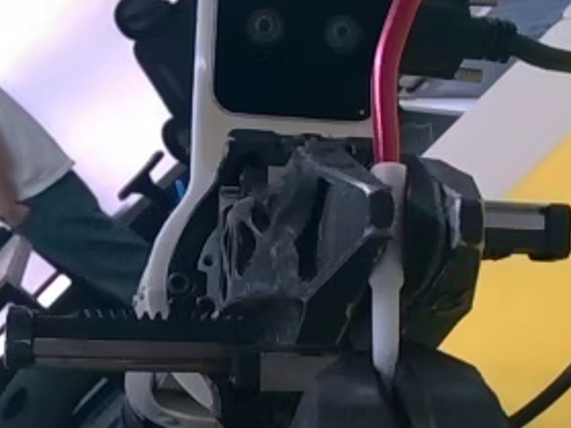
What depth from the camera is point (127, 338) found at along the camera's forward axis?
0.130m

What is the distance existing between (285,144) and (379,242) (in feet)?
0.269

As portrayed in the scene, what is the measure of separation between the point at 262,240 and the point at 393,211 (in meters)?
0.043

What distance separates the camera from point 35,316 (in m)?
0.127

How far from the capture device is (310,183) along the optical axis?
10.9cm

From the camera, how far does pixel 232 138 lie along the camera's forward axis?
0.578ft

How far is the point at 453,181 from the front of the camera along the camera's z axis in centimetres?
10.7

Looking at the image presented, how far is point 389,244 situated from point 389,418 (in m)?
0.028

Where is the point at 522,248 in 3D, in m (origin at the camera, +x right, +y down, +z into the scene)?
(0.033, 0.005, 0.110)

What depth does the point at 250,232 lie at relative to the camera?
0.149 metres

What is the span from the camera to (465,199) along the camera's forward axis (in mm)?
99

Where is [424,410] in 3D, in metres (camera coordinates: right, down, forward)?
(0.013, 0.019, 0.074)

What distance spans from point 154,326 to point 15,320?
0.072 feet

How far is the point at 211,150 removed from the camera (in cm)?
20.7

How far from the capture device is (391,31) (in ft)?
0.367

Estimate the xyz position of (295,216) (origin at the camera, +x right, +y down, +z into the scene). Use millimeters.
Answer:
(1, 0, 115)

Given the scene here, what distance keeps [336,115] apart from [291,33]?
23 millimetres
